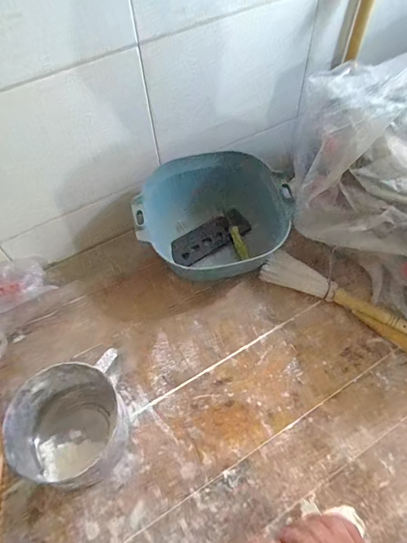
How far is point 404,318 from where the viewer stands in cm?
60.4

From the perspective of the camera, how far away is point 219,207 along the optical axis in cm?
74.0

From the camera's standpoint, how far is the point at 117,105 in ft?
2.00

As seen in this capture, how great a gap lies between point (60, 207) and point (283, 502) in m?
0.59

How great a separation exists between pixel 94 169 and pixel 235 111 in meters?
0.29

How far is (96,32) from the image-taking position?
514mm

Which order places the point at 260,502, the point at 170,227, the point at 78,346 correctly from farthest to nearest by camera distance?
1. the point at 170,227
2. the point at 78,346
3. the point at 260,502

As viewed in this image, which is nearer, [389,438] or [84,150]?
[389,438]

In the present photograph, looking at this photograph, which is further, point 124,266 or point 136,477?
point 124,266

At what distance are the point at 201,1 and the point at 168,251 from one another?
0.40m

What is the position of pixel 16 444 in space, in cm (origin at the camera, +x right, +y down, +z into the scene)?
(-23.9, 22.1, 49.0)

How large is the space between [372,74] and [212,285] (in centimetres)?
41.1

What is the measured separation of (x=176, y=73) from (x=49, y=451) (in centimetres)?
60.3

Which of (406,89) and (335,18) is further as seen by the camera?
(335,18)

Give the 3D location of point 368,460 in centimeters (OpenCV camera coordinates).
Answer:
(22.6, 25.9, 52.5)

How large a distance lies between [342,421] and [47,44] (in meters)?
0.65

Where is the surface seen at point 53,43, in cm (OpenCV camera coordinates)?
(-19.5, -29.6, 49.9)

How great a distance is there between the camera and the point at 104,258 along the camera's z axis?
2.429 feet

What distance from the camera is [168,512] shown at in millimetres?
497

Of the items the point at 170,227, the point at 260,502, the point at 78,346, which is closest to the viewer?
the point at 260,502

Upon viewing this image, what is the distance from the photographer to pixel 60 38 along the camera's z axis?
1.628ft

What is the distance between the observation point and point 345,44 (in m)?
0.74

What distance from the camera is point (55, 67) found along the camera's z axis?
1.709ft
